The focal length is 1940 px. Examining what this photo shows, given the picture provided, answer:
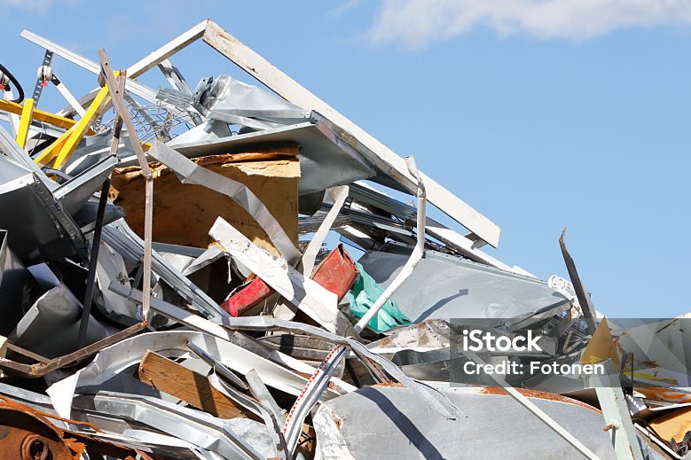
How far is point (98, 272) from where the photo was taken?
928 cm

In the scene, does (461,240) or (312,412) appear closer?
(312,412)

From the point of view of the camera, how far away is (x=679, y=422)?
9134 millimetres

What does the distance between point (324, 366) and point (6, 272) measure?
1.41m

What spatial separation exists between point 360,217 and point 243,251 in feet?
13.3

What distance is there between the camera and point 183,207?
11479 millimetres

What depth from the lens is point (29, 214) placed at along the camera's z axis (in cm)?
843

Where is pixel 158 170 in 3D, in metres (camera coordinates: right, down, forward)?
(-1.07, -0.34, 11.11)

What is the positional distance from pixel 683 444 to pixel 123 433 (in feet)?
9.52

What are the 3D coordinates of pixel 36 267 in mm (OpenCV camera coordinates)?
(-1420, 171, 8932)

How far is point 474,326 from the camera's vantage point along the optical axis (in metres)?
10.3

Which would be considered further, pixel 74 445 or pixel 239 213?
pixel 239 213

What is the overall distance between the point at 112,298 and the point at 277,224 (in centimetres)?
134

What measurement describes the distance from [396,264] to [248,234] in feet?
5.00

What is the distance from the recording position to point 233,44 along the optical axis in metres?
12.6

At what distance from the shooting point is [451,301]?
11.0 m

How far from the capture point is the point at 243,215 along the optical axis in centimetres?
1112

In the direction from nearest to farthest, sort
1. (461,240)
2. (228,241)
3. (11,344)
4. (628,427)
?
(628,427) → (11,344) → (228,241) → (461,240)

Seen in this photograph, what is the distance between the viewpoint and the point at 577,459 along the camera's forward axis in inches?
300

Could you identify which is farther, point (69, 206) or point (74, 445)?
point (69, 206)

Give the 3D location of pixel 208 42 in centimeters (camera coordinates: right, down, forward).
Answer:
(-89, -121, 1255)

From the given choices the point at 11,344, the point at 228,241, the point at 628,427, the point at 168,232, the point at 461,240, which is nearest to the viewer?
the point at 628,427

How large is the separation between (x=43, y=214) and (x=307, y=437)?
1666 millimetres
